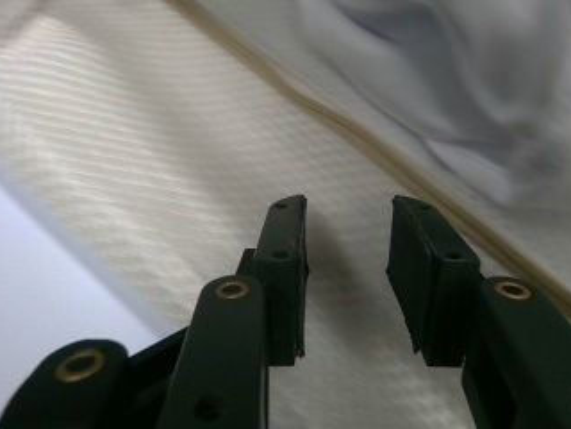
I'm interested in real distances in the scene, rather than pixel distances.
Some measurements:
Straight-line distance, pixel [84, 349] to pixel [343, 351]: 84 mm.
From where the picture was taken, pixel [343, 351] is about 124 mm away.
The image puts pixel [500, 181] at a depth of 110 mm.
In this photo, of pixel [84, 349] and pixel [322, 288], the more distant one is pixel [322, 288].
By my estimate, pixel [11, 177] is 132 mm from the camera.
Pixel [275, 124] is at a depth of 140 mm.
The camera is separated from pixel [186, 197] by 133 mm.
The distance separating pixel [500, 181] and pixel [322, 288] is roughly 64 mm.
